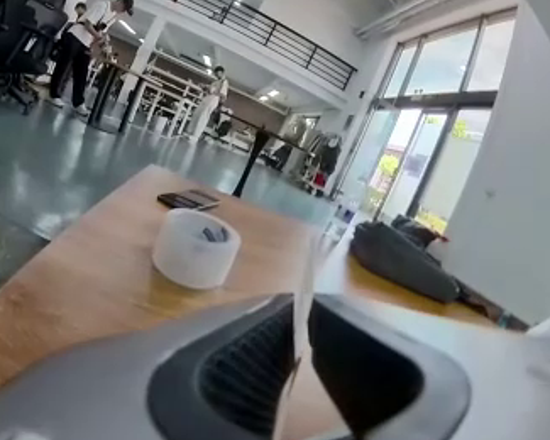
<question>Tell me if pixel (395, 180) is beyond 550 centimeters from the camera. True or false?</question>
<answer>false</answer>
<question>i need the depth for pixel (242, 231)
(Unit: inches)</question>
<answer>It's about 22.6 inches away.</answer>
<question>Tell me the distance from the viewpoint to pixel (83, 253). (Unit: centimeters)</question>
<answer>Pixel (83, 253) sits about 27.7 centimeters away.</answer>
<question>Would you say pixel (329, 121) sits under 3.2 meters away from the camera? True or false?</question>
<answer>false</answer>
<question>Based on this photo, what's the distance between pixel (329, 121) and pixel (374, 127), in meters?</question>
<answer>Somewhere around 1.251 meters.</answer>
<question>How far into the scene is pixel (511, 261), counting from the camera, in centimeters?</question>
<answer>I'd say 199.2 centimeters.</answer>
